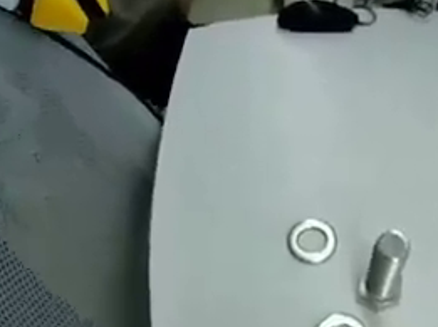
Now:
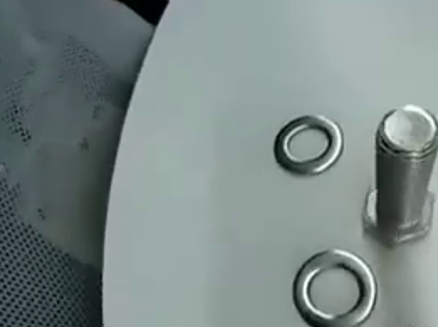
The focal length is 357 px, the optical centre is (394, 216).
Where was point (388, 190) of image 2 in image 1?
[376, 278]
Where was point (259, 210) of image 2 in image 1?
[280, 288]
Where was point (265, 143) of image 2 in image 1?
[277, 240]
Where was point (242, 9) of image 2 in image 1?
[240, 116]
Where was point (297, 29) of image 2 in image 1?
[289, 141]
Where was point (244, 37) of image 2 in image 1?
[246, 145]
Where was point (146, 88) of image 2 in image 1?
[166, 182]
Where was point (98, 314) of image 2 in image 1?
out of view
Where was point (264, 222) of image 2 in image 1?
[285, 297]
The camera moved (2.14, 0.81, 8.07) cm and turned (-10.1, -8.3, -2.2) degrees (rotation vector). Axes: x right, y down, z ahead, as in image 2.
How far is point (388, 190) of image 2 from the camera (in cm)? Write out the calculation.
Match in image 1: (376, 278)
Lens distortion: small
With the camera's turn undone = (376, 278) rotated by (10.1, 8.3, 2.2) degrees = (427, 215)
Disparity in x = 427 - 388 = 39 px
Pixels from centre = 427 - 394 = 33 px
Depth = (focal length × move right - pixels from centre × move ahead) / disparity = (357 × 2.14 - 33 × 8.07) / 39 = (763.98 - 266.31) / 39 = 497.67 / 39 = 12.8 cm
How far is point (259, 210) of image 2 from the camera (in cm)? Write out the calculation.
Match in image 1: (280, 288)
Lens distortion: too large to triangulate
Depth by eye ≈ 16.5 cm
